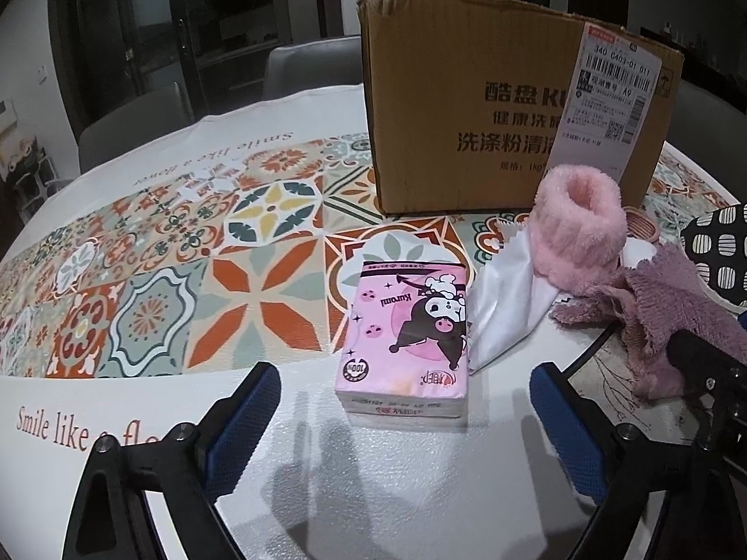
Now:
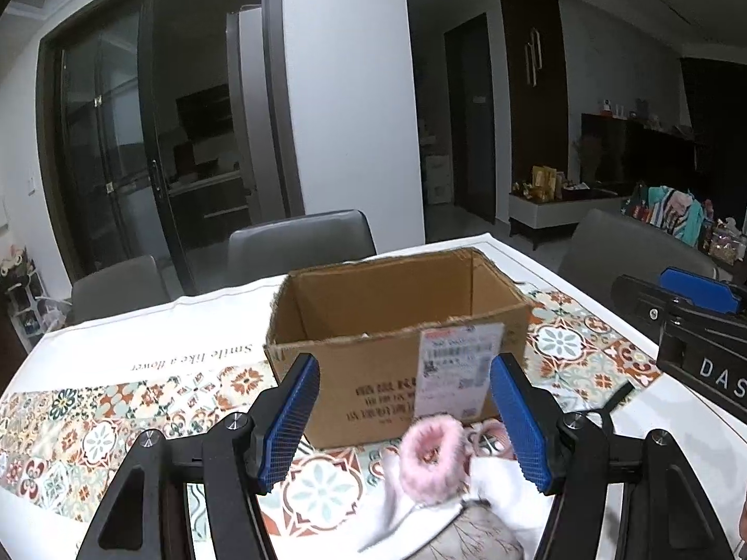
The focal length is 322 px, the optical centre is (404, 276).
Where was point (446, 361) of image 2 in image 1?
[603, 82]
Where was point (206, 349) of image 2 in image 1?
[232, 144]
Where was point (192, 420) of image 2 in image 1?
[200, 207]
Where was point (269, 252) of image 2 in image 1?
[314, 68]
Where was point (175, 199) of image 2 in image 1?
[201, 70]
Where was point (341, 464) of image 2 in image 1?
[429, 236]
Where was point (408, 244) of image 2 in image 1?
hidden
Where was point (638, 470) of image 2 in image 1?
on the gripper
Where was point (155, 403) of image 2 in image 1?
[155, 203]
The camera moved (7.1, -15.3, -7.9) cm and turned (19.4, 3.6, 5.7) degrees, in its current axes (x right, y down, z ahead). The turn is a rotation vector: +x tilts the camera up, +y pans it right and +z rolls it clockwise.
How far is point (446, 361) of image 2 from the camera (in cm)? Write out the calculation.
In image 1: (603, 82)
Lens distortion: too large to triangulate
Estimated depth ≈ 27.1 cm
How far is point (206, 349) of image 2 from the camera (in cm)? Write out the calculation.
In image 1: (232, 144)
Lens distortion: too large to triangulate
Estimated depth ≈ 47.4 cm
